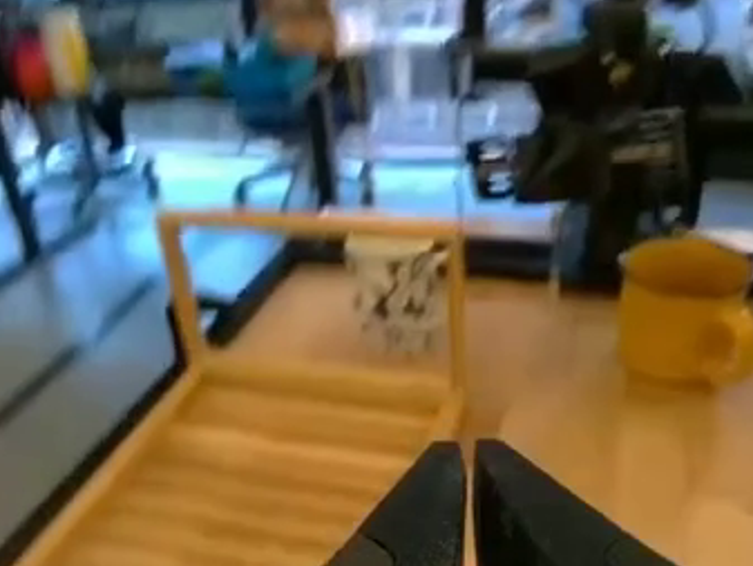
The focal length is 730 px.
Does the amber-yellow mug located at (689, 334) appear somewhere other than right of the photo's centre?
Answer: No.
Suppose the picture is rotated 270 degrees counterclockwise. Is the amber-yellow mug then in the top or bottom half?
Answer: Bottom.
